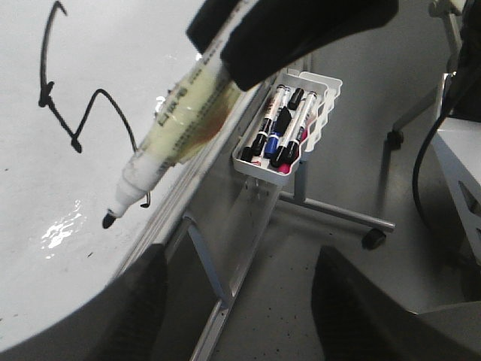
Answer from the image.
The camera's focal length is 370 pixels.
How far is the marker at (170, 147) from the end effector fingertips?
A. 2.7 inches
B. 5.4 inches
A. 2.7 inches

